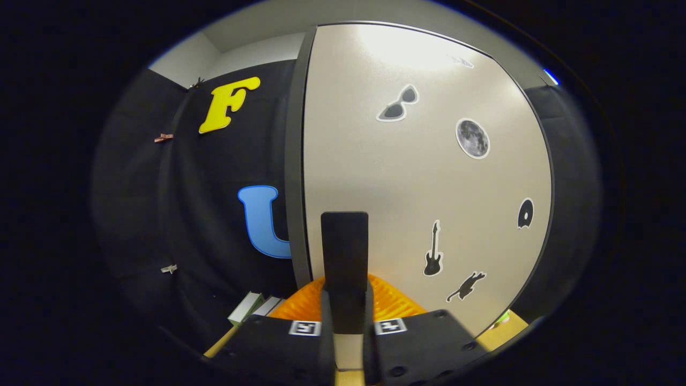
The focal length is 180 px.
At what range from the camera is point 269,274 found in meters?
0.63

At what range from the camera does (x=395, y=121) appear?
0.12 metres

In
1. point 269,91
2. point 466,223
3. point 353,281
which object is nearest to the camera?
point 353,281

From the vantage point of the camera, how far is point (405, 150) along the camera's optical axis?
127 mm

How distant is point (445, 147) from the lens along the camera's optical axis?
123 mm

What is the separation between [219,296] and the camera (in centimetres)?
55.7

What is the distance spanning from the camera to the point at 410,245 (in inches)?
5.23

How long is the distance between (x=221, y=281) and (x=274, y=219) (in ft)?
1.63

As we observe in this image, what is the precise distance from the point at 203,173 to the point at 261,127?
34.8cm

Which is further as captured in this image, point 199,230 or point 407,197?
point 199,230

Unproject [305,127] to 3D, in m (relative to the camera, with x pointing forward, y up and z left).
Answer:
(0.132, 0.066, 0.033)

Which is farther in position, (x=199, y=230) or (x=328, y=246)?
(x=199, y=230)

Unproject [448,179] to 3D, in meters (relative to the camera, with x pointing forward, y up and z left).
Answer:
(0.126, 0.017, -0.087)

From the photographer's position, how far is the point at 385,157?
0.422ft

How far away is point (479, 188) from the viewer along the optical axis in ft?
0.41

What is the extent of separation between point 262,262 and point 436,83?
2.625ft

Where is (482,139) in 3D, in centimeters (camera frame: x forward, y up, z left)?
(11.9, 6.4, -13.5)

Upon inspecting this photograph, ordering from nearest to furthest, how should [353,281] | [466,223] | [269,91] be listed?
[353,281] → [466,223] → [269,91]

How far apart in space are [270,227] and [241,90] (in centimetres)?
70.2

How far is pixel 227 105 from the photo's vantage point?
526 millimetres

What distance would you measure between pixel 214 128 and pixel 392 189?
79.9 cm

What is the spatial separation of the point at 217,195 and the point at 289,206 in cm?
65.7

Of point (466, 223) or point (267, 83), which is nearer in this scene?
point (466, 223)
